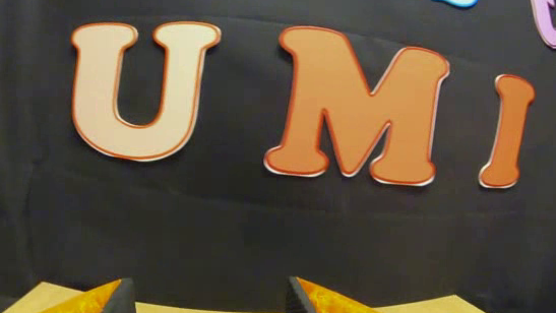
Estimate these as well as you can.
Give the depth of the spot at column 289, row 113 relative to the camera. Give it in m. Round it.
It's about 0.61 m away.
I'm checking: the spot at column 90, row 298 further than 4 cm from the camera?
Yes
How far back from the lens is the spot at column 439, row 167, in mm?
That's 678 mm.
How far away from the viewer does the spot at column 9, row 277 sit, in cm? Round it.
53 cm.
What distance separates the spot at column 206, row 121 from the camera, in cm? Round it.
It's 60 cm away.
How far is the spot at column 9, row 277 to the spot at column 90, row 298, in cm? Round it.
74 cm or so.
